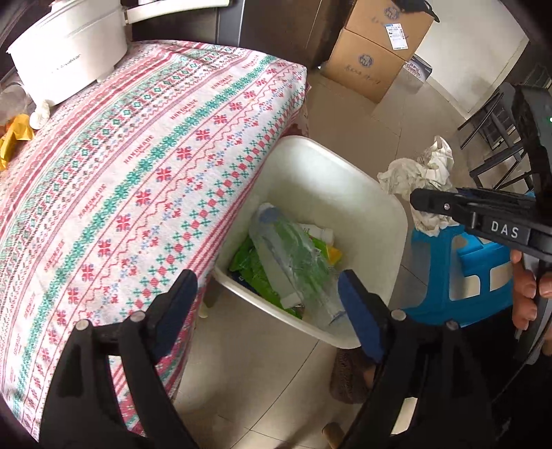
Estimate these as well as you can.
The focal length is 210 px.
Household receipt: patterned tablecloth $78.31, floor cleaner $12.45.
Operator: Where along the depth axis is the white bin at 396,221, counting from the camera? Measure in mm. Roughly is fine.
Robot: Approximately 268 millimeters
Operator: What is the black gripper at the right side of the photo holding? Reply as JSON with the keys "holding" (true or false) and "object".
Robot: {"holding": true, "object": "crumpled white paper or tissue"}
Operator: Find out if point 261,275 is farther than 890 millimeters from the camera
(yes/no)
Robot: No
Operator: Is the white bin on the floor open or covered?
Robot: The white bin is open at the top.
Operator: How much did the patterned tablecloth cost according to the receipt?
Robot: The patterned tablecloth cost $78.31.
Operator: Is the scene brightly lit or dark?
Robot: Brightly lit
